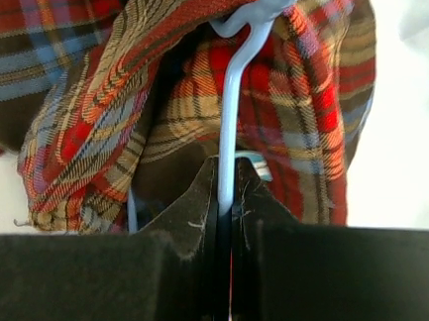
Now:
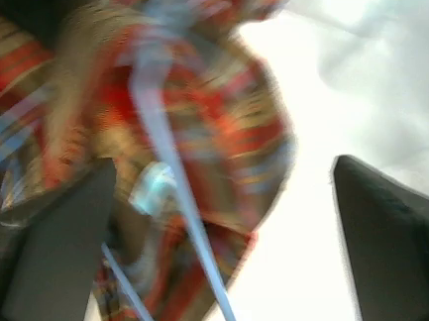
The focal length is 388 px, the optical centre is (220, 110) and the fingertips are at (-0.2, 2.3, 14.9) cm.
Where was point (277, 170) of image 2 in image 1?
[358, 126]
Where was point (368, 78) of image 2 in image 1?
out of view
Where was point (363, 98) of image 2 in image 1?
out of view
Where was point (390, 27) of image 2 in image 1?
out of view
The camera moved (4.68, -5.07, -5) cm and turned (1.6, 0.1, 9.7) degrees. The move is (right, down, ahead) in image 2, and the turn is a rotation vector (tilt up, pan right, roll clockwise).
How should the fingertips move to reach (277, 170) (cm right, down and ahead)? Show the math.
Match in image 1: (358, 126)
Lens distortion: small
With the camera's turn undone = (358, 126) rotated by (-1.6, -0.1, -9.7) degrees = (359, 113)
Disparity in x = 359 - 277 = 82 px
Pixels from centre = 359 - 220 = 139 px
Depth = (focal length × move right - pixels from centre × move ahead) / disparity = (388 × 4.68 - 139 × (-5)) / 82 = (1815.84 - (-695)) / 82 = 2510.84 / 82 = 30.6 cm
Right of the camera = (x - centre x) × depth / focal length = (277 - 220) × 30.6 / 388 = 4.5 cm
Down from the camera = (y - centre y) × depth / focal length = (170 - 110) × 30.6 / 388 = 4.7 cm
Offset = (right, down, depth) - fingertips = (4.5, 4.7, 30.6) - (-0.2, 2.3, 14.9) = (4.7, 2.4, 15.7) cm
Is that point where the fingertips would close? no
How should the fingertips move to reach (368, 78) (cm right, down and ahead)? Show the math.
Match in image 1: out of view, so can't triangulate
Depth by eye ≈ 32.6 cm
Right of the camera = (x - centre x) × depth / focal length = (368 - 220) × 32.6 / 388 = 12.4 cm
Down from the camera = (y - centre y) × depth / focal length = (78 - 110) × 32.6 / 388 = -2.7 cm
Offset = (right, down, depth) - fingertips = (12.4, -2.7, 32.6) - (-0.2, 2.3, 14.9) = (12.6, -5.0, 17.7) cm
Is that point where the fingertips would close? no
